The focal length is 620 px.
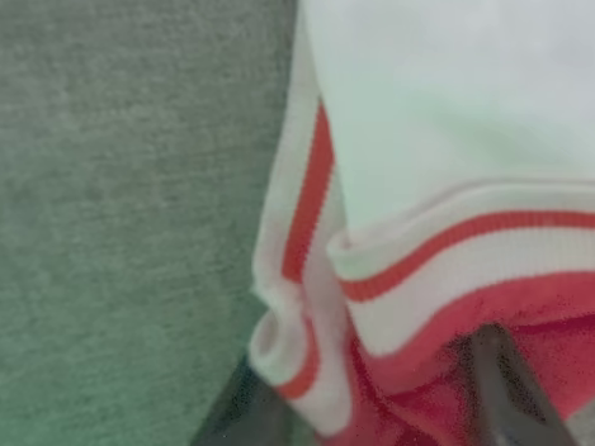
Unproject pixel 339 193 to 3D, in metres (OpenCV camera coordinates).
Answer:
(0.006, -0.004, 0.095)

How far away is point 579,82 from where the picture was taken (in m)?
0.098

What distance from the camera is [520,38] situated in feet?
0.315

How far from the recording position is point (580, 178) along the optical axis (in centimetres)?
10.0

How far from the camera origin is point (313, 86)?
99 mm

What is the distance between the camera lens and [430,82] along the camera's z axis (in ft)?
0.314

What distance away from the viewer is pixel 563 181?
0.326 feet

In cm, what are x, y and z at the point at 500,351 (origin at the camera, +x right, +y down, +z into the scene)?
(3.1, 2.0, 9.2)

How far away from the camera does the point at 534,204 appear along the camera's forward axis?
0.316ft

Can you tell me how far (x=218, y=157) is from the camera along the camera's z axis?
0.100 m

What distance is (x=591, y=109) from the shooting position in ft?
0.326

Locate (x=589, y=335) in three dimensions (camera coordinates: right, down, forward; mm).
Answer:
(52, 20, 104)
